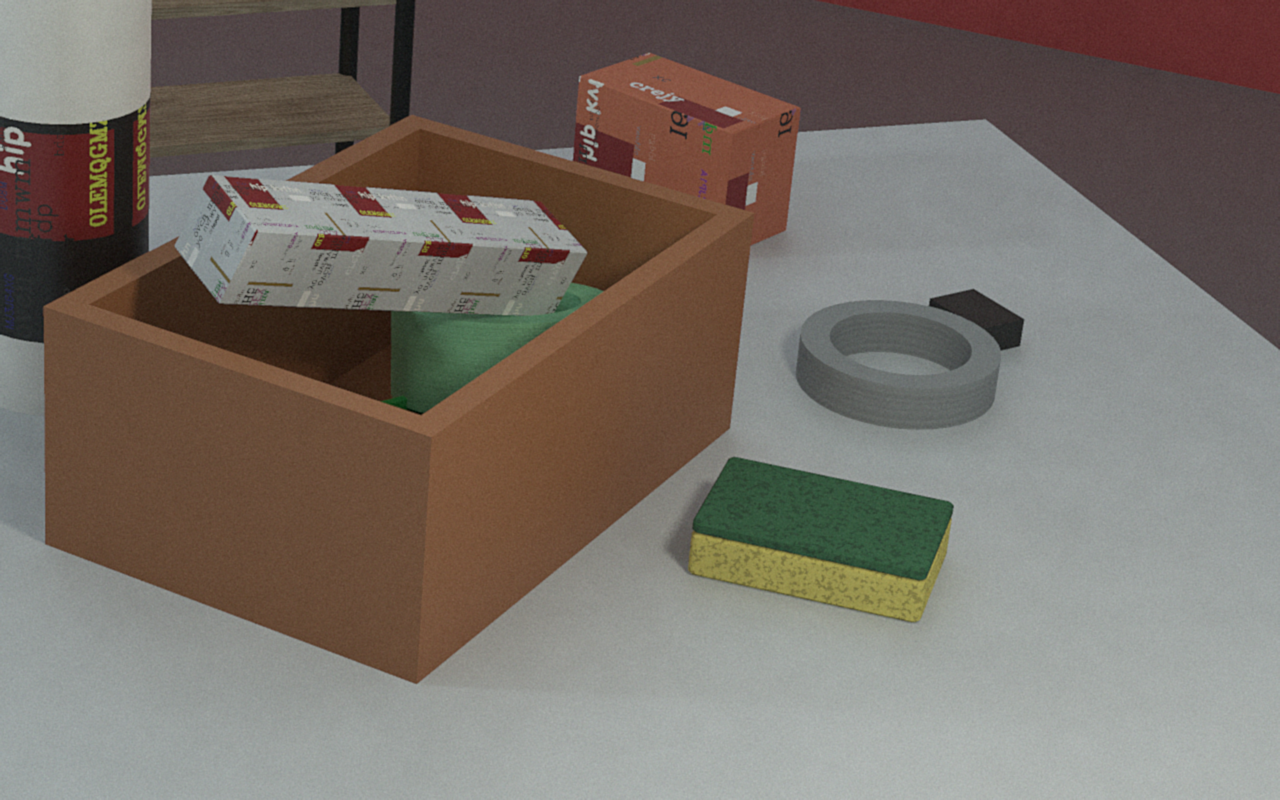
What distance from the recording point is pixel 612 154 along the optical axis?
1.706m

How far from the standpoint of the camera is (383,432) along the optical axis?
1205 millimetres

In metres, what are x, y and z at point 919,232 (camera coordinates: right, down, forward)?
(0.167, -0.100, 1.740)

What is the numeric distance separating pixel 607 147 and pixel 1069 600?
18.78 inches

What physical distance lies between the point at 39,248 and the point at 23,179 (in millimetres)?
36

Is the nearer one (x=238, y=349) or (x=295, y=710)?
(x=295, y=710)

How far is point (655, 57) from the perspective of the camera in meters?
1.743

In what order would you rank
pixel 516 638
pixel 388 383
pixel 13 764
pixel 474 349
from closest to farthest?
pixel 13 764, pixel 516 638, pixel 474 349, pixel 388 383

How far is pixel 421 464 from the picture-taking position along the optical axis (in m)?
1.201

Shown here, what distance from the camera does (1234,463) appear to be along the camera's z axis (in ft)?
4.928

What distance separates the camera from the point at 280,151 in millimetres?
4022

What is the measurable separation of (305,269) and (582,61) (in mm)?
3203

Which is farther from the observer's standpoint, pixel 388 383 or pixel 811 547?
pixel 388 383

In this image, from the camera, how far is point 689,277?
1385 millimetres

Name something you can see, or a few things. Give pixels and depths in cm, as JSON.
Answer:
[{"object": "sponge", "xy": [821, 538], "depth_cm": 133.3}]

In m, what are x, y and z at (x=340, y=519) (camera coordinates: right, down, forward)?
(-0.127, 0.051, 1.233)

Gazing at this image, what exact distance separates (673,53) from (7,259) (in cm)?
316.9

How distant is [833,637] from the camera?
131.2 centimetres
